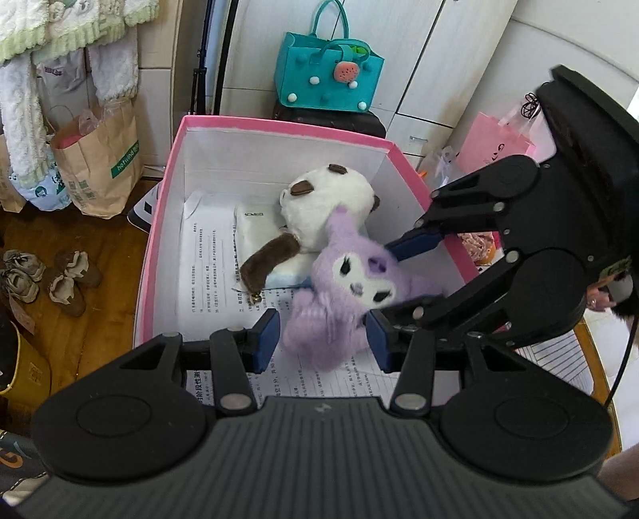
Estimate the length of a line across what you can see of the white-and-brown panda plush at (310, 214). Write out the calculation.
Actual span ≈ 12.1 cm
Edges: (249, 257), (364, 177)
Apparent span = √((364 − 249)² + (257 − 177)²) = 140 px
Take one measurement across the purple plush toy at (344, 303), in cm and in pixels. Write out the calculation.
Actual span ≈ 10.0 cm
Edges: (300, 358), (388, 251)
Apparent span = √((388 − 300)² + (358 − 251)²) = 139 px
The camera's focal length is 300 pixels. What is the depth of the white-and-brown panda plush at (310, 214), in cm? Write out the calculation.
Depth = focal length × actual span / apparent span = 300 × 12.1 / 140 = 25.9 cm
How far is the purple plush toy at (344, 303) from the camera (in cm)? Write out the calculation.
Depth = focal length × actual span / apparent span = 300 × 10.0 / 139 = 21.6 cm
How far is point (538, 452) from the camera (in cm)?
3.5
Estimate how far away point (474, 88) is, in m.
1.06
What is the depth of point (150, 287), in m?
0.12
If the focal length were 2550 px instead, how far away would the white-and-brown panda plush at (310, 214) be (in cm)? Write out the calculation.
Depth = focal length × actual span / apparent span = 2550 × 12.1 / 140 = 220.4 cm
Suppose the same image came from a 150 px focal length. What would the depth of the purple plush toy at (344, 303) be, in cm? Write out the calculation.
Depth = focal length × actual span / apparent span = 150 × 10.0 / 139 = 10.8 cm
